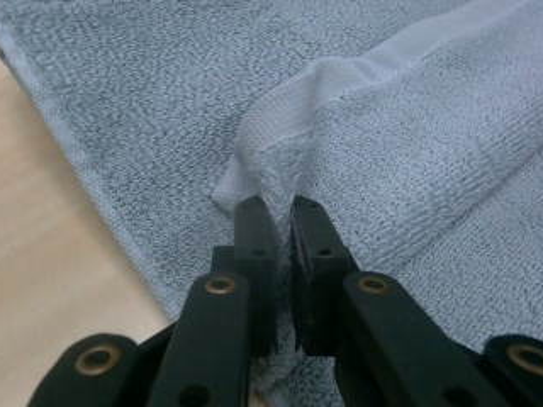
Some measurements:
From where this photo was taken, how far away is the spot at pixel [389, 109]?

5.9 inches

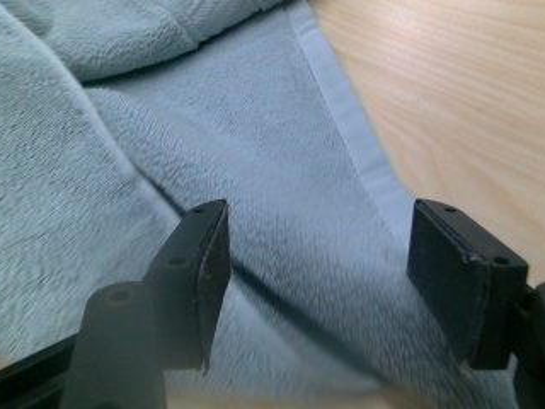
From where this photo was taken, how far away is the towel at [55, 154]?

7.4 inches

